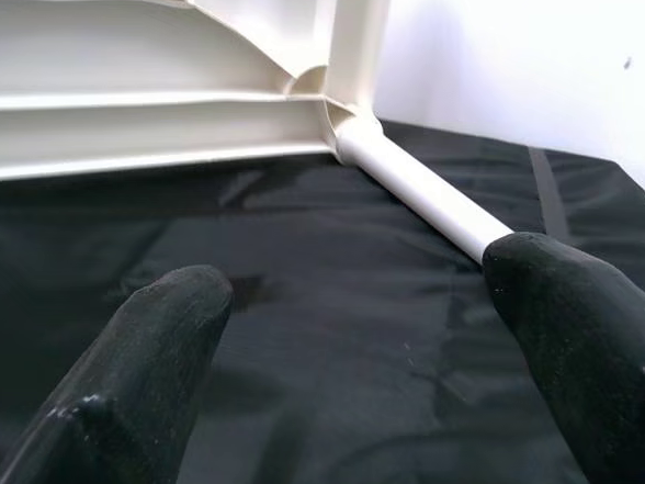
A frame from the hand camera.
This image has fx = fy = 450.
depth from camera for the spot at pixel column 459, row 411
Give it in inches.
8.3 in
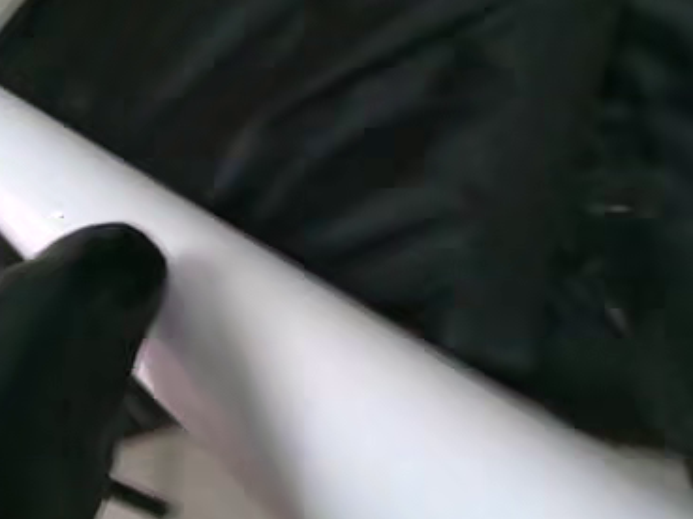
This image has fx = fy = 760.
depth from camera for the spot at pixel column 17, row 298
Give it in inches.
2.9 in
